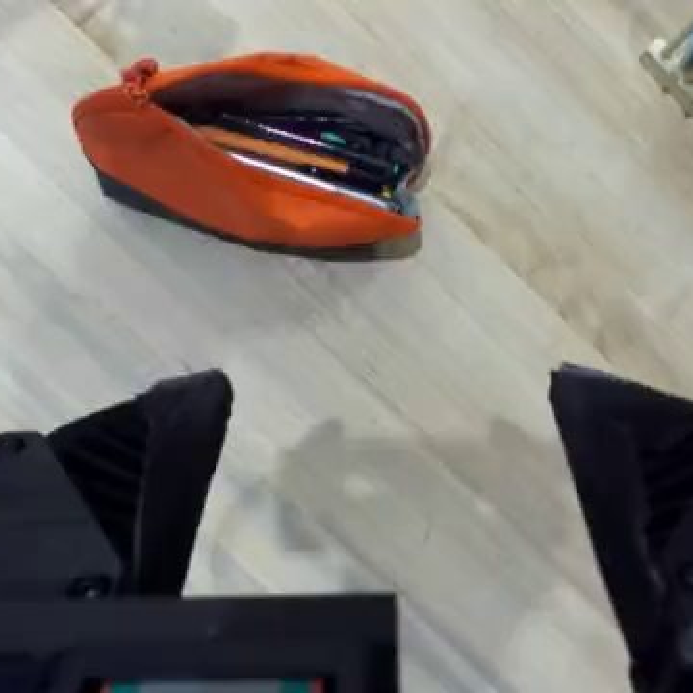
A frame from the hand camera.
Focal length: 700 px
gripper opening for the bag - 118 mm.
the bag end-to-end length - 226 mm.
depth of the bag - 419 mm.
